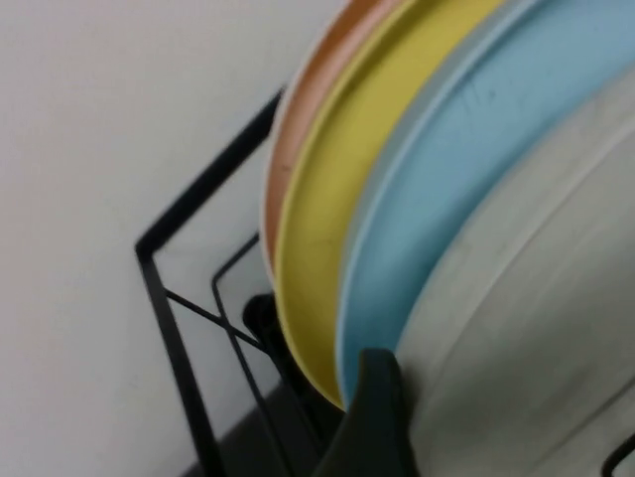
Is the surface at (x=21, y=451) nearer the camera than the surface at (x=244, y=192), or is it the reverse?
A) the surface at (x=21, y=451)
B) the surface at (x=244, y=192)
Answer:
B) the surface at (x=244, y=192)
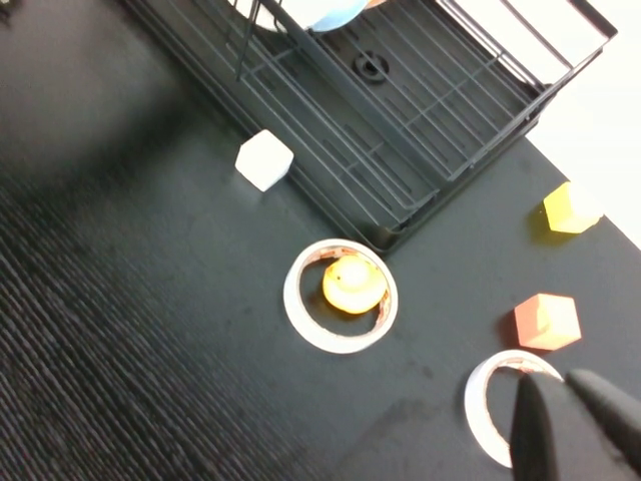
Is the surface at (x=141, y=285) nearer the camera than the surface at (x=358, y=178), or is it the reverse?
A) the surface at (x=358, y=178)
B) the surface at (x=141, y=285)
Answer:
B) the surface at (x=141, y=285)
